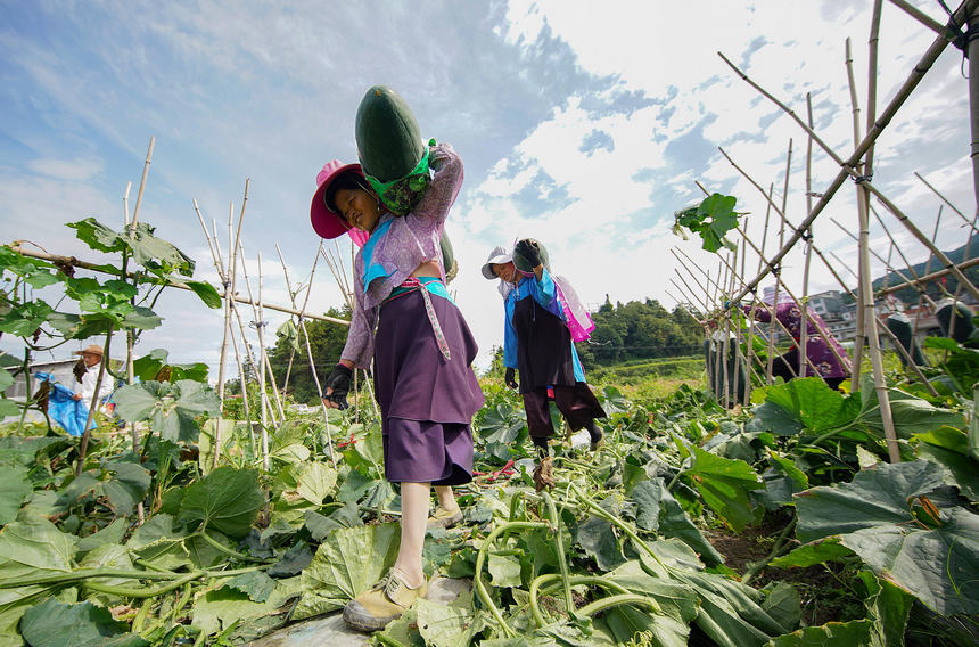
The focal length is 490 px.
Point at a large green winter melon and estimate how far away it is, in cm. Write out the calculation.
Location: (387, 136)
Endpoints: (378, 86), (395, 179)
Span in pixels = sqrt((395 - 378)^2 + (179 - 86)^2) = 95 px
Actual span: about 31.0 cm
Depth = focal length * actual span / span in pixels = 490 * 31.0 / 95 = 159.9 cm
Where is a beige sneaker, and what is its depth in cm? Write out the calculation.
Location: (381, 603)
Endpoints: (346, 622), (426, 581)
Span in pixels = sqrt((426 - 346)^2 + (622 - 581)^2) = 90 px
Actual span: about 24.7 cm
Depth = focal length * actual span / span in pixels = 490 * 24.7 / 90 = 134.5 cm
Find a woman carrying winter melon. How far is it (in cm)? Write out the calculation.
Location: (406, 359)
Endpoints: (362, 154), (420, 595)
Span in pixels = sqrt((420 - 362)^2 + (595 - 154)^2) = 445 px
Actual span: about 153.7 cm
Depth = focal length * actual span / span in pixels = 490 * 153.7 / 445 = 169.2 cm
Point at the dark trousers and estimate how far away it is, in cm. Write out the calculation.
Location: (566, 404)
Endpoints: (527, 414), (598, 402)
Span in pixels = sqrt((598 - 527)^2 + (414 - 402)^2) = 72 px
Actual span: about 43.4 cm
Depth = focal length * actual span / span in pixels = 490 * 43.4 / 72 = 295.4 cm
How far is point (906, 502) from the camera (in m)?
1.154
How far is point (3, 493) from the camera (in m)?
1.422
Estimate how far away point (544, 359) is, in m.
2.972
